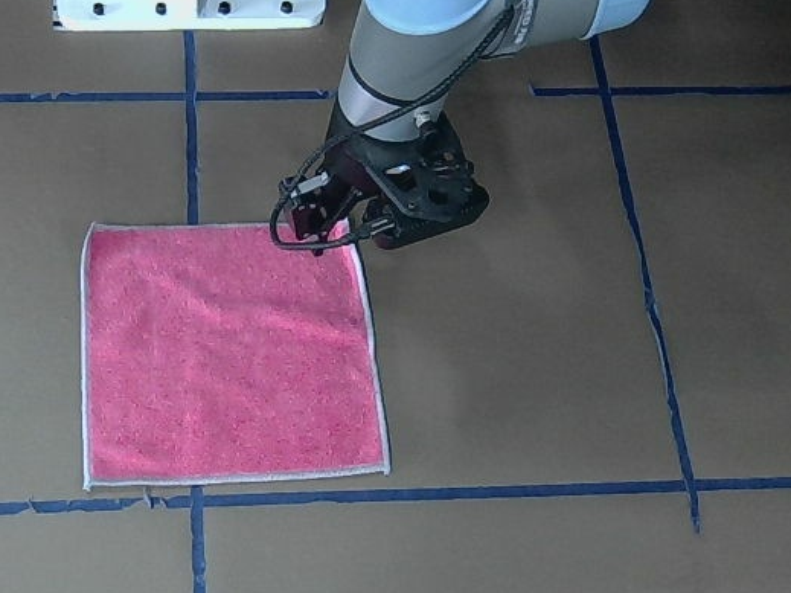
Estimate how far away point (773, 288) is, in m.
0.94
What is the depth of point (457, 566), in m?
0.82
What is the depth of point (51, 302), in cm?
89.6
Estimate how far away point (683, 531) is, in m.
0.84
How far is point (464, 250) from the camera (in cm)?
93.9
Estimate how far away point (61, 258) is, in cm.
91.7
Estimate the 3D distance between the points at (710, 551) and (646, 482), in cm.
7.1
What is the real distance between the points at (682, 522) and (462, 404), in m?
0.20
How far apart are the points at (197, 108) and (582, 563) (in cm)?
53.2
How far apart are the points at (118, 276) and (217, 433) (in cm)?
17.1
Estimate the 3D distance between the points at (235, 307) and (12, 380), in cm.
19.6
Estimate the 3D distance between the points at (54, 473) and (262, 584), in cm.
18.9
